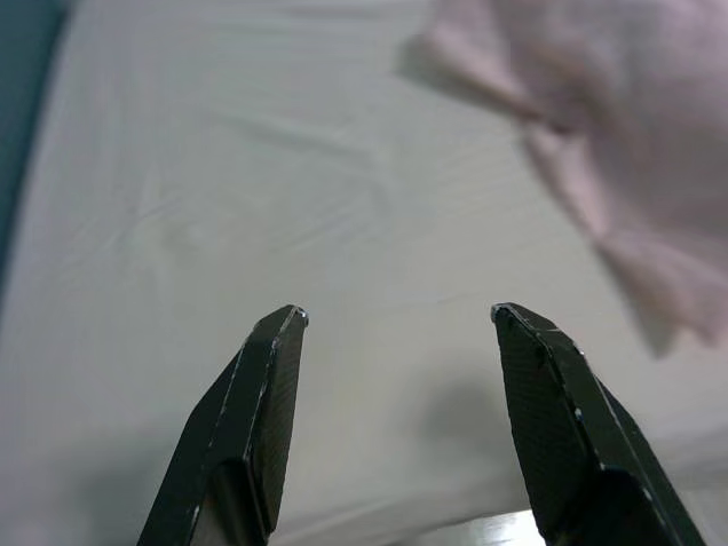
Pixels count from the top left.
Query: Which one is deeper in the image, the spot at <530, 264> or the spot at <151, 180>? Answer in a sentence.
Result: For the spot at <151, 180> versus the spot at <530, 264>, the deeper object is the spot at <151, 180>.
Query: Farther one, the spot at <156, 226> or the spot at <651, 483>? Answer in a sentence.
Result: Out of the spot at <156, 226> and the spot at <651, 483>, the one further from the camera is the spot at <156, 226>.
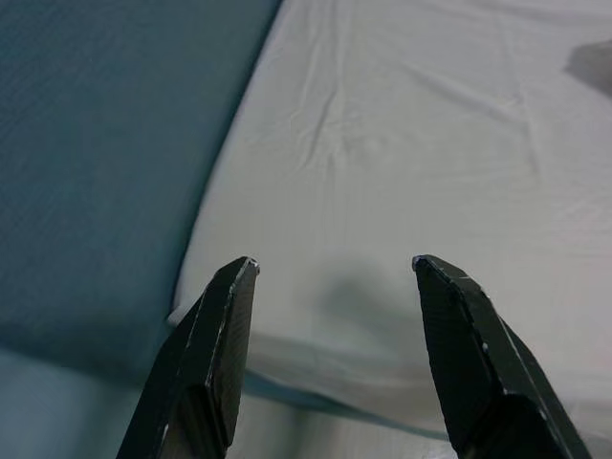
Query: Which one is deeper in the image, the spot at <397, 200> or the spot at <373, 349>? Answer in a sentence.
Result: For the spot at <373, 349> versus the spot at <397, 200>, the deeper object is the spot at <397, 200>.
Query: Farther one, the spot at <222, 326> or the spot at <313, 145>? Answer in a sentence.
Result: Out of the spot at <222, 326> and the spot at <313, 145>, the one further from the camera is the spot at <313, 145>.
